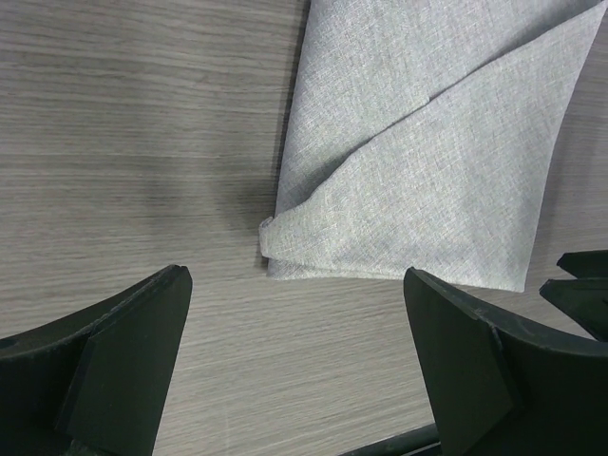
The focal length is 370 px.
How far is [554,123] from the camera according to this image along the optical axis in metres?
0.30

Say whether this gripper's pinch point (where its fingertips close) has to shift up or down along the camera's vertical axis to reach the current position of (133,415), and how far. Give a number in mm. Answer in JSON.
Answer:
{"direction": "down", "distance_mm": 32}

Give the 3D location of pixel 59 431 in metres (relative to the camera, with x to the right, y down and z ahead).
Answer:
(-0.046, 0.038, 0.069)

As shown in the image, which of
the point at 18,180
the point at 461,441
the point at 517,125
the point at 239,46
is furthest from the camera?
the point at 517,125

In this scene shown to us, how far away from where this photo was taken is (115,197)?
19.1 cm

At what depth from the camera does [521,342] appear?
0.07 metres

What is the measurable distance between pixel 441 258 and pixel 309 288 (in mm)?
103

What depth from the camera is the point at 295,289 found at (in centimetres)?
24.7

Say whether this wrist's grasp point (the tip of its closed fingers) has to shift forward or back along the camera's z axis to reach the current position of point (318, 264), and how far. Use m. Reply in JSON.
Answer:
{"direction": "forward", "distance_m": 0.075}

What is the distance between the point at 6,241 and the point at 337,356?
0.699 ft

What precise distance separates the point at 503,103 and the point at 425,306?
0.753ft

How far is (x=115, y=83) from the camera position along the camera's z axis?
17.9 centimetres

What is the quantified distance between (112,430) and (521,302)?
1.210ft

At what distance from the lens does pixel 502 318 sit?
3.57 inches

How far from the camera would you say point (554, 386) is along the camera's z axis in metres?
0.06

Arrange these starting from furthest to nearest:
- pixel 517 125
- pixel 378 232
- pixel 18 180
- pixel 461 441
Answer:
1. pixel 517 125
2. pixel 378 232
3. pixel 18 180
4. pixel 461 441

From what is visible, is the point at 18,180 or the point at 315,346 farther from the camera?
the point at 315,346

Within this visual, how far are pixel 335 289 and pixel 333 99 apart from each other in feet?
0.41

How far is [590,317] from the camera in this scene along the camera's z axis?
24.4cm

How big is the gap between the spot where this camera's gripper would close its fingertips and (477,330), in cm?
7.5

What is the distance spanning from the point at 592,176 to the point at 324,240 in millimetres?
299

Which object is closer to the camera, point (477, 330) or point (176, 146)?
point (477, 330)

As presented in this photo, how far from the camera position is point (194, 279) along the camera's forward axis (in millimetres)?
218

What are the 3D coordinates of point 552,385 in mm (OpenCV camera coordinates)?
(42, 26, 63)

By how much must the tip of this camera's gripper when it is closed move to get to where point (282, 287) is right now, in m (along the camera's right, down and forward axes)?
(-0.011, 0.019, 0.094)

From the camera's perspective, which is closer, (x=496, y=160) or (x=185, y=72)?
(x=185, y=72)

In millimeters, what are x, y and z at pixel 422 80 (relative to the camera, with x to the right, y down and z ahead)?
(78, -100, 247)
